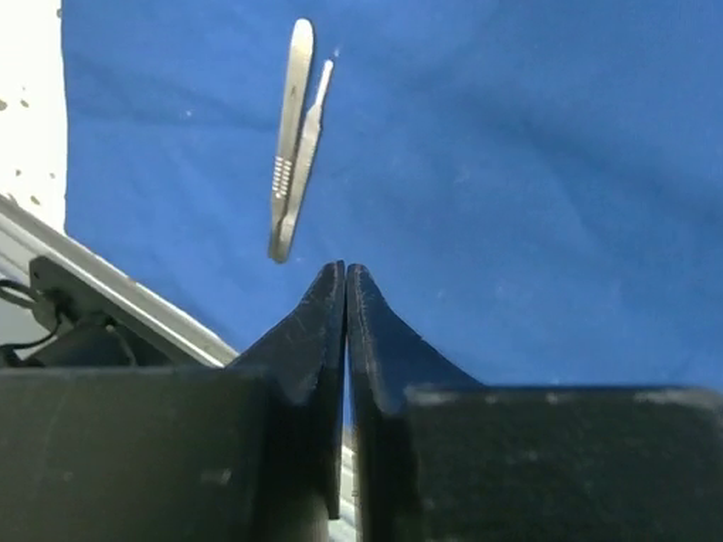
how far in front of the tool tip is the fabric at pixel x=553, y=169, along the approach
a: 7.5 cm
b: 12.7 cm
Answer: a
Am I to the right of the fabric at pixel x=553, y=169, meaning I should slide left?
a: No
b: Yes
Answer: a
